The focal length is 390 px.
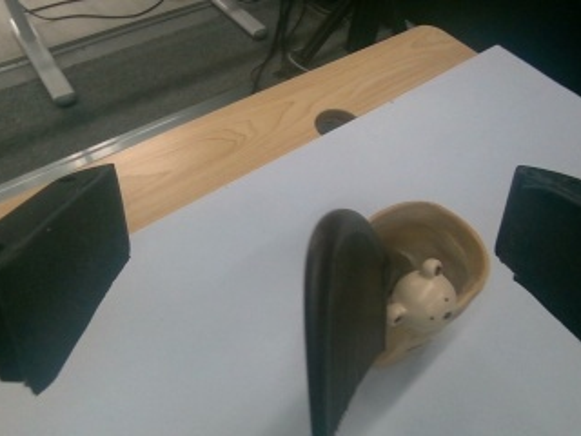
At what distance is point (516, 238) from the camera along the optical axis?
8.8 centimetres

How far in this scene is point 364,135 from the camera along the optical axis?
1.222 ft

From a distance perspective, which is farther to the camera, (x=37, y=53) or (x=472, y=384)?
(x=37, y=53)

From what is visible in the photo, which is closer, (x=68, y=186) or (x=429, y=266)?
(x=68, y=186)

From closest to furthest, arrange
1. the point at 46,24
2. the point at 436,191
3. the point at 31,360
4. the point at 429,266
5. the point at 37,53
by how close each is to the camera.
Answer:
the point at 31,360 < the point at 429,266 < the point at 436,191 < the point at 37,53 < the point at 46,24

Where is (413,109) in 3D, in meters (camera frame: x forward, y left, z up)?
(0.401, -0.125, 0.110)

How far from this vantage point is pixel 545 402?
251 mm

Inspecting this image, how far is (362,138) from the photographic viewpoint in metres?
0.369

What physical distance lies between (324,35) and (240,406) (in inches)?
55.60

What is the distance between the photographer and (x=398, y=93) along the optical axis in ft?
1.464

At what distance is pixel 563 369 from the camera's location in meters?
0.265

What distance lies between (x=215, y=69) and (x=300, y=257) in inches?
50.06

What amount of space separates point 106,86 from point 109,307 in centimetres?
124.3

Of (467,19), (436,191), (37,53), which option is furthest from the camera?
(37,53)

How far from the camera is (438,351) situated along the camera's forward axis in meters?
0.262

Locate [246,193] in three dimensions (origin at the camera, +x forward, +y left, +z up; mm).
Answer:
(319, 36, 20)

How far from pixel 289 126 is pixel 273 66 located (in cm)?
114.4

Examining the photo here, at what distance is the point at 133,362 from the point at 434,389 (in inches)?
7.41

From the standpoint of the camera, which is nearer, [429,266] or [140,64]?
[429,266]

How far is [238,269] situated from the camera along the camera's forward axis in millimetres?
280

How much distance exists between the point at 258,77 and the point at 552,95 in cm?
109.8

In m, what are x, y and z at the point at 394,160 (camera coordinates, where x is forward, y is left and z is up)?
(0.357, -0.094, 0.052)

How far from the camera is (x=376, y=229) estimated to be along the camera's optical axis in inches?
8.86
